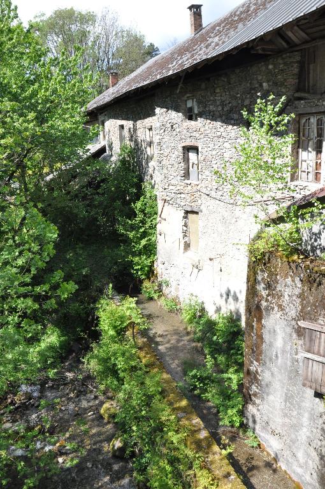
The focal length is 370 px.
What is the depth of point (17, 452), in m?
7.672
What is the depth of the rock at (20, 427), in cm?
812.5
